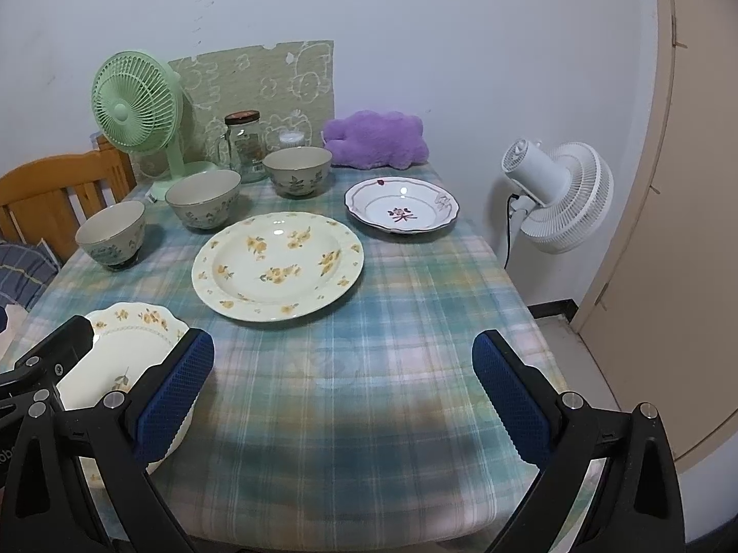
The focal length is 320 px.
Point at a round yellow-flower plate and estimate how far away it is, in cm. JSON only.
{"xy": [276, 264], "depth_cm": 40.4}
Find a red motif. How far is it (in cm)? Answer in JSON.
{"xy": [400, 211], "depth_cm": 51.3}
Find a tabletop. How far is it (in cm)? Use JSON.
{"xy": [396, 383], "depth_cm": 26.7}
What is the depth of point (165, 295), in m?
0.361
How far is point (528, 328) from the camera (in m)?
0.304
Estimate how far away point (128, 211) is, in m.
0.433
